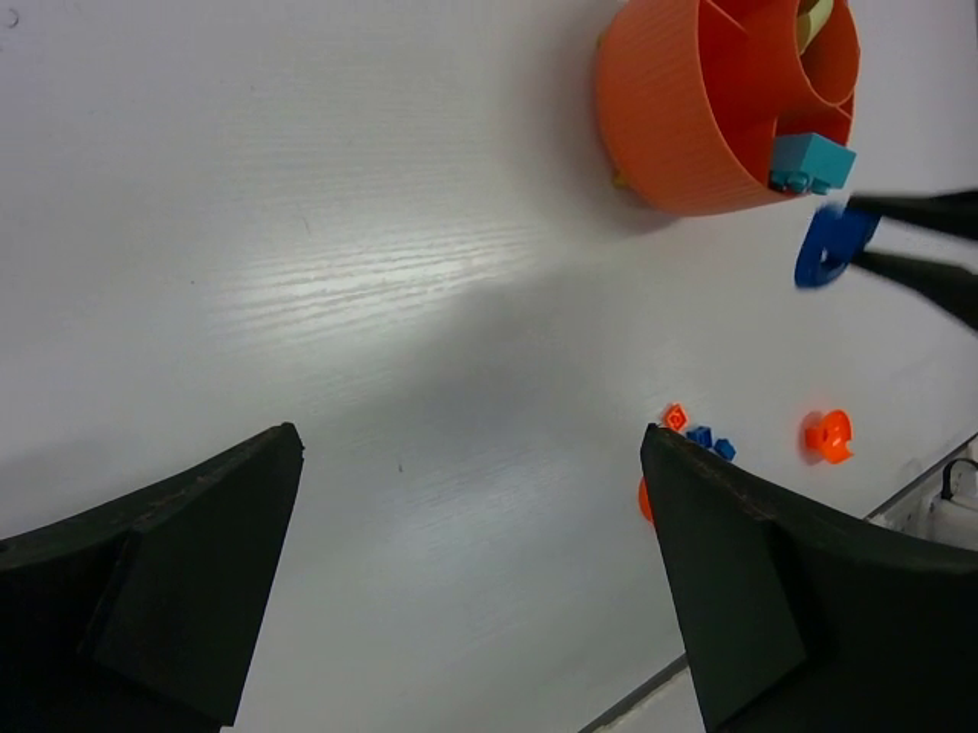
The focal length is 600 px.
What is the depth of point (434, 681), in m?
0.33
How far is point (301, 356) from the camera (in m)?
0.29
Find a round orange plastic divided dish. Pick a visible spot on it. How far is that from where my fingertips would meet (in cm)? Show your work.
Where the fingertips would meet: pixel (467, 441), depth ~ 14.9 cm
Round orange plastic divided dish: pixel (728, 92), depth ~ 32.8 cm
Forward = object depth - fingertip depth = 32.8 - 14.9 = 17.9 cm
Right of the fingertips ~ 13.6 cm
Down from the fingertips ~ -17.0 cm
Straight-line distance = sqrt(forward**2 + right**2 + down**2) = sqrt(17.9**2 + 13.6**2 + (-17.0)**2) = 28.2 cm
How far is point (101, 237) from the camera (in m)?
0.24
